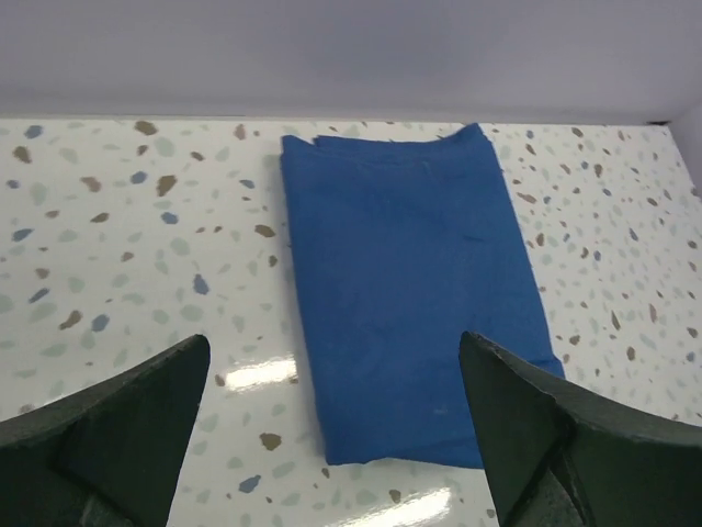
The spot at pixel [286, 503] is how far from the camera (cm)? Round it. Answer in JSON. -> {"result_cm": 37}
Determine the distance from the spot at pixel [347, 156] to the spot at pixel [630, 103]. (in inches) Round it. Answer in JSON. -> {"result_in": 19}
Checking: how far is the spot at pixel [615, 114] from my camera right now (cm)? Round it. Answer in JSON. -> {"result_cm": 67}
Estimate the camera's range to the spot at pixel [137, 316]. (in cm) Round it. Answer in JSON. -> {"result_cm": 38}
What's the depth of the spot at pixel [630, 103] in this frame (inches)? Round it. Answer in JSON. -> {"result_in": 26}
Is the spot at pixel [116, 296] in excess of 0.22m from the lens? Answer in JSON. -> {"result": true}
